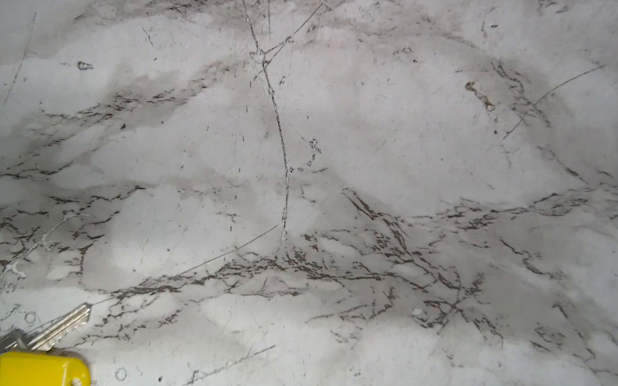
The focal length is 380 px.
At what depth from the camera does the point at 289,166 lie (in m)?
0.197

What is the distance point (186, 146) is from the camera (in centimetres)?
19.7

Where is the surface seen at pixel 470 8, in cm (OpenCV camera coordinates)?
(8.8, -9.5, 21.6)

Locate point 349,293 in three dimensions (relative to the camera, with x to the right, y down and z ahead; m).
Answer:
(0.019, 0.046, 0.185)

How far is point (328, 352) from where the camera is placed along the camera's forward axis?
0.180 meters

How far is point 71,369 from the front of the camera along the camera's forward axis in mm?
172

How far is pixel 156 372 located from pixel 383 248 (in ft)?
0.406

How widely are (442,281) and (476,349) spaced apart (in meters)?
0.033

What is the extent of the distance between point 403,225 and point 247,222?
79 mm

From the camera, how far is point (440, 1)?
0.710 ft

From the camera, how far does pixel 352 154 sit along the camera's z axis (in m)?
0.199

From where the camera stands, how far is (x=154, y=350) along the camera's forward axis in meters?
0.177

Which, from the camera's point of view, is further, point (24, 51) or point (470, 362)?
point (24, 51)

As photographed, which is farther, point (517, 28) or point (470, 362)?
point (517, 28)

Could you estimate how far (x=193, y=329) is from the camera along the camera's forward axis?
0.180 meters

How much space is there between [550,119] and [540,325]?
0.323 ft

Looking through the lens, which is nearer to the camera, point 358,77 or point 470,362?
point 470,362
